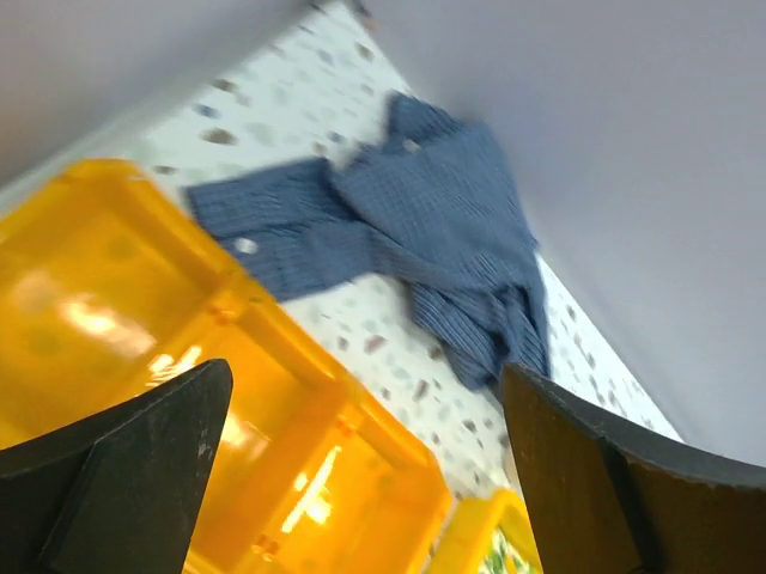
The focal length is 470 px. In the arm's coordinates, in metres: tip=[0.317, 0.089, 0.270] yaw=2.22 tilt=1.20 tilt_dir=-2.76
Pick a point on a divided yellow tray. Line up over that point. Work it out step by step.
Divided yellow tray: at (121, 295)
Spot straight below the gripper: (180, 399)
Offset right in the image ≈ -0.050 m
Offset up in the image ≈ 0.073 m
Image right, in the arm's axes = (cos(yaw), sin(yaw)) = (cos(2.22), sin(2.22)) = (-0.605, 0.797)
Image up, in the arm's axes = (-sin(yaw), cos(yaw)) = (-0.797, -0.605)
Move = offset right * image right + offset up * image up = -0.050 * (-0.605, 0.797) + 0.073 * (-0.797, -0.605) = (-0.028, -0.084) m
Target = tip + move = (0.317, 0.089) + (-0.028, -0.084) = (0.289, 0.005) m
Distance to move = sqrt((-0.028)^2 + (-0.084)^2) = 0.089 m
Lined up already (within 0.02 m)? 0.089 >= 0.02, so no
